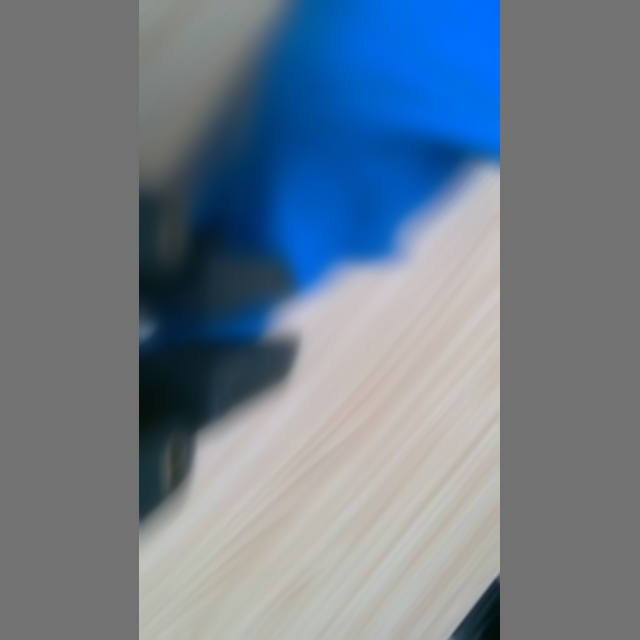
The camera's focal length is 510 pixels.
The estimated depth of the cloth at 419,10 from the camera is 166mm.
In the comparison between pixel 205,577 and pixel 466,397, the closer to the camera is pixel 205,577.
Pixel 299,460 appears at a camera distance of 273mm.
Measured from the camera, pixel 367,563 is 342mm away.
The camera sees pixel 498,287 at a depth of 298mm.
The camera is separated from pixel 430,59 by 168mm.
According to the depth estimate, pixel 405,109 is 164mm from the camera.
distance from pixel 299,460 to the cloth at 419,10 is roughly 213mm
